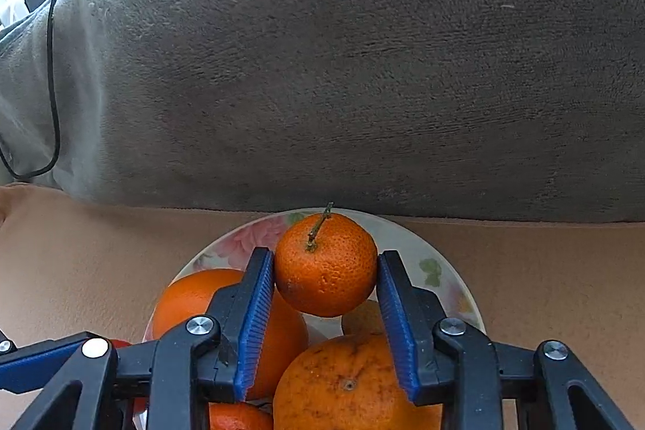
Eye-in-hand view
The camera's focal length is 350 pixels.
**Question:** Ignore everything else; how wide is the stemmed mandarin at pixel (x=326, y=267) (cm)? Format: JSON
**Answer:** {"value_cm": 3.5}

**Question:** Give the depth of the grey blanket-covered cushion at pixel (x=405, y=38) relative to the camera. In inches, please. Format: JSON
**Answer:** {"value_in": 4.2}

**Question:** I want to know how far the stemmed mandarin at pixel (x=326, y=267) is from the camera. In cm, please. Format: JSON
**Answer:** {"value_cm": 10.5}

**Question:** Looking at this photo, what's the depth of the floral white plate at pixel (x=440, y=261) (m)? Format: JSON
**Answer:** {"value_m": 0.155}

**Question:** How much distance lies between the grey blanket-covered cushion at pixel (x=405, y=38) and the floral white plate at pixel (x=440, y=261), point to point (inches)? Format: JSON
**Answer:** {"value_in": 4.0}

